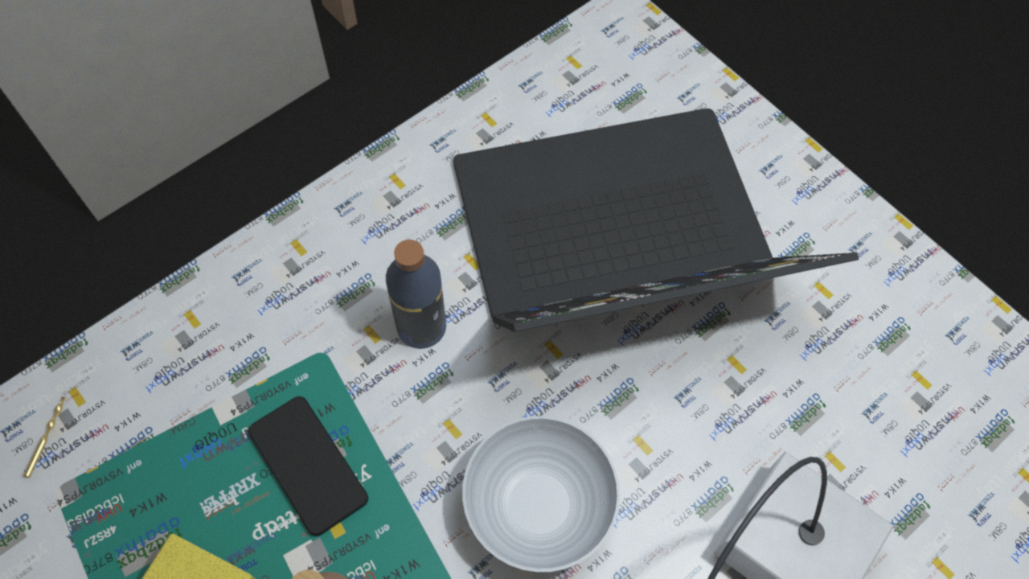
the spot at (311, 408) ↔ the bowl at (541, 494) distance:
273 mm
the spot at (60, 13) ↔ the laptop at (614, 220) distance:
1163 mm
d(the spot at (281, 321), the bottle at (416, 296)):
216 mm
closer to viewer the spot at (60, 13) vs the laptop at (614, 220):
the laptop at (614, 220)
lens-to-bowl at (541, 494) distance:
1038 mm
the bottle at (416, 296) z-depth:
1000 mm
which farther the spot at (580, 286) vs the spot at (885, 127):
the spot at (885, 127)
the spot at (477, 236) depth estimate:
1170 mm
